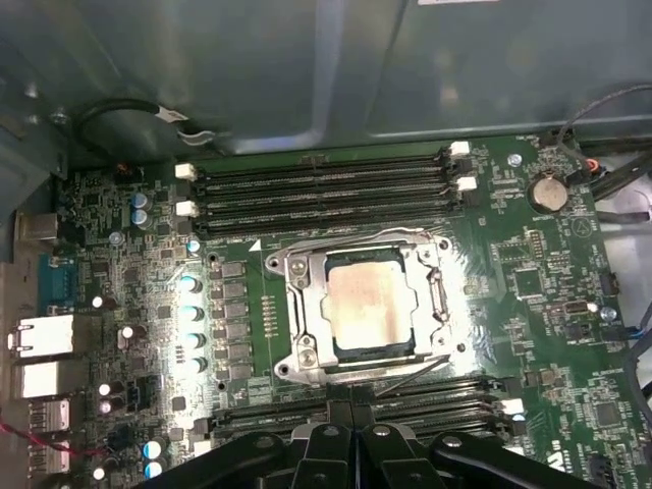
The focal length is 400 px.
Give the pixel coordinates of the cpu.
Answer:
(365, 306)

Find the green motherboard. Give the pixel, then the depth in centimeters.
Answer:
(531, 294), 22.7 centimeters

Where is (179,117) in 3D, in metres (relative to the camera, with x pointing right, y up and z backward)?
(-0.069, 0.062, -0.190)

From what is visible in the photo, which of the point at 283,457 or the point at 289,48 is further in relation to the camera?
the point at 289,48

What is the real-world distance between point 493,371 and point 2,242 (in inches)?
9.79

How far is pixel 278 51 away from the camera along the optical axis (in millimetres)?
155

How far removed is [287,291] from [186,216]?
6.6cm

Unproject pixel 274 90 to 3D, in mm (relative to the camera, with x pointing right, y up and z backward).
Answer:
(-23, 72, -181)

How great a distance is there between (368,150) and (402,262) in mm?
69

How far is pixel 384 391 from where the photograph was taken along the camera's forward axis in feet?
0.683

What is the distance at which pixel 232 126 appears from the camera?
209mm

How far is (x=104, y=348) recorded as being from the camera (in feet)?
0.676

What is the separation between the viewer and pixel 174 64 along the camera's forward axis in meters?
0.157

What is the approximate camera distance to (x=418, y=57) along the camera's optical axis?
166 mm

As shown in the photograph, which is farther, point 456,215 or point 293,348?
point 456,215

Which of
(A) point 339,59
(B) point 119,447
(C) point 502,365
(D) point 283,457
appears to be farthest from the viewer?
(C) point 502,365

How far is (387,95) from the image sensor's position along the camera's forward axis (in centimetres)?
19.2

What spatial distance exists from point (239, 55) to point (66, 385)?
164mm

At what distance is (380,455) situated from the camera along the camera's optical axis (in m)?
0.101
